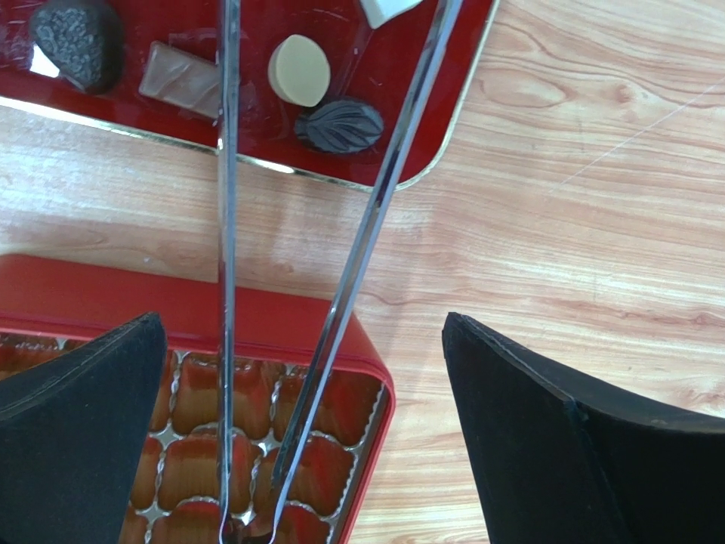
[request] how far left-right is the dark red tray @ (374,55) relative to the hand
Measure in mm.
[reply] Right 29 millimetres.
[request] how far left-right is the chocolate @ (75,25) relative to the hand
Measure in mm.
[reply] Left 80 millimetres.
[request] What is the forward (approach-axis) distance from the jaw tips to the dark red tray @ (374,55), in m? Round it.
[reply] Around 0.12 metres.
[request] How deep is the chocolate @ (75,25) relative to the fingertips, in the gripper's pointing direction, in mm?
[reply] Around 90 millimetres.
